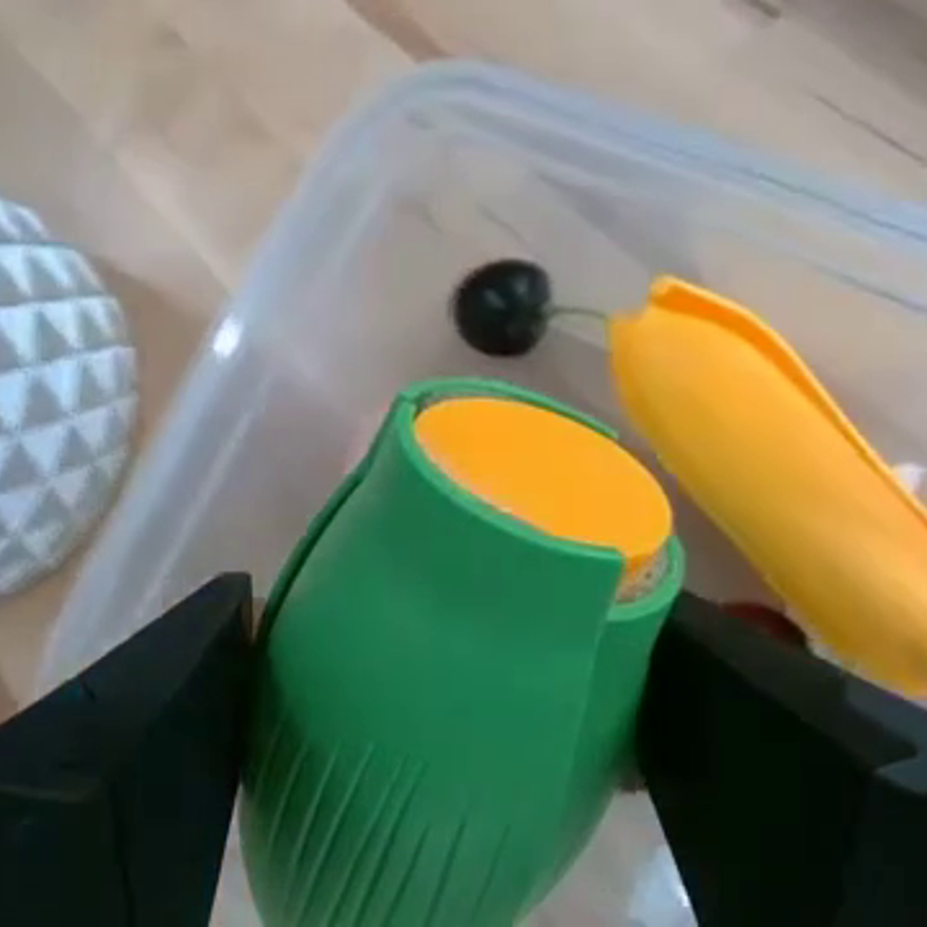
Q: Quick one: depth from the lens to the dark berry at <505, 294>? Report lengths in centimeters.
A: 20.2 centimeters
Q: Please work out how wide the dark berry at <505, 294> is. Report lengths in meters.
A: 0.023 meters
